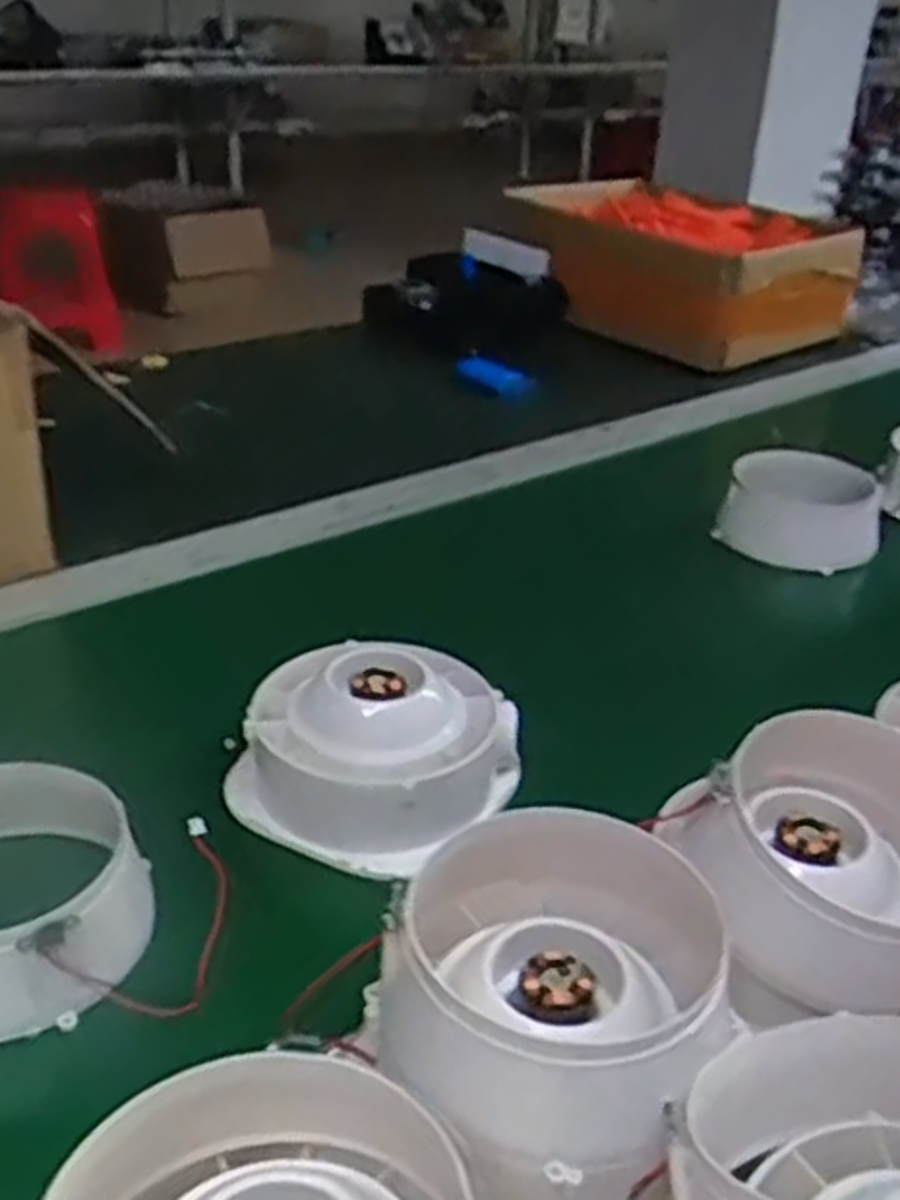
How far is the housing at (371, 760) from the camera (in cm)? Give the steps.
Edges: (224, 778), (521, 778)
Real span ≈ 15.8 cm
Span in the image = 521 − 224 = 297 px
Focal length ≈ 1170 px
Distance from the camera = focal length × real span / span in the image = 1170 × 15.8 / 297 = 62.2 cm
